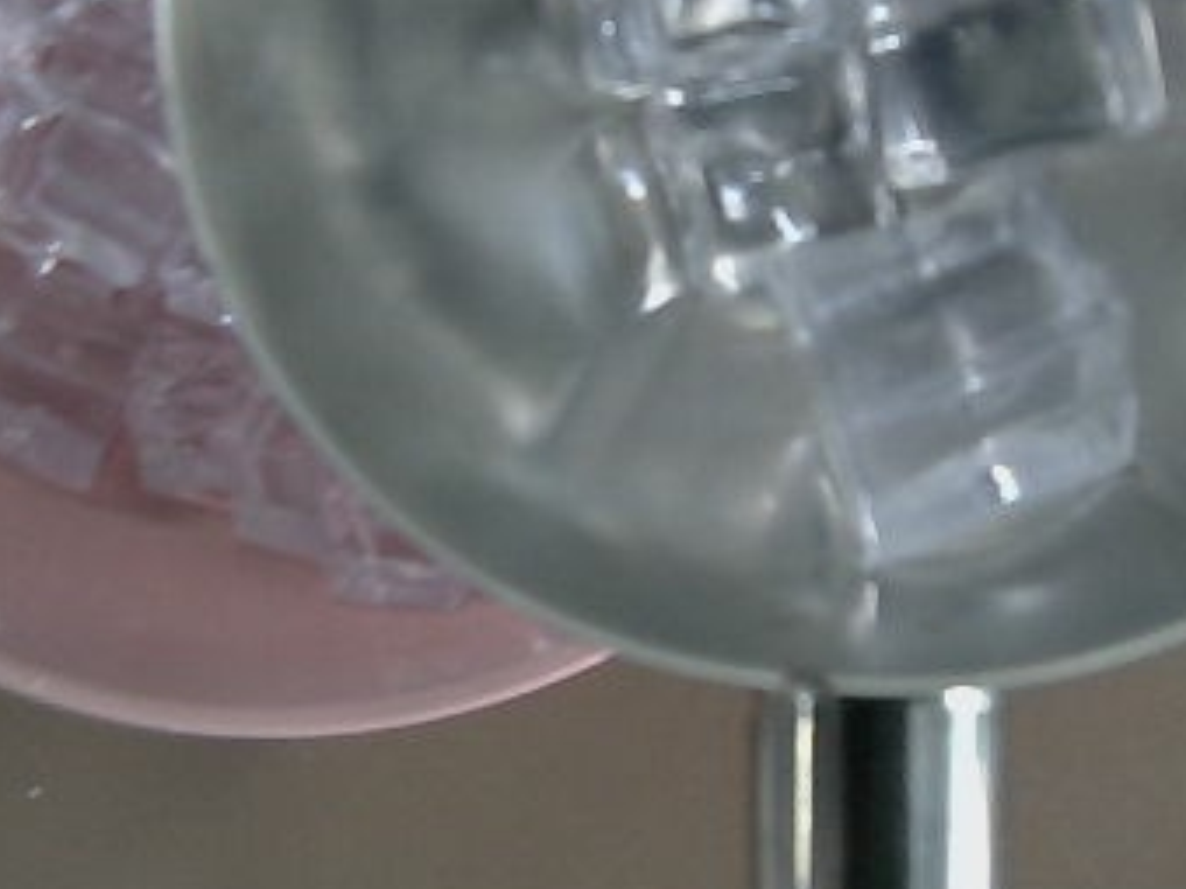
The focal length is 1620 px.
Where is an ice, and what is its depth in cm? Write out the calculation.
Pixel: (960, 334)
Opposite edges: (821, 416), (1127, 317)
Size in pixels = √((1127 - 821)² + (416 - 317)²) = 322 px
Actual size ≈ 2.5 cm
Depth = focal length · actual size / size in pixels = 1620 · 2.5 / 322 = 12.6 cm
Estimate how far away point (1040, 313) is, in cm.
12.8
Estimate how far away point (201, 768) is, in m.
0.30
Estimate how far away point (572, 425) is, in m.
0.14
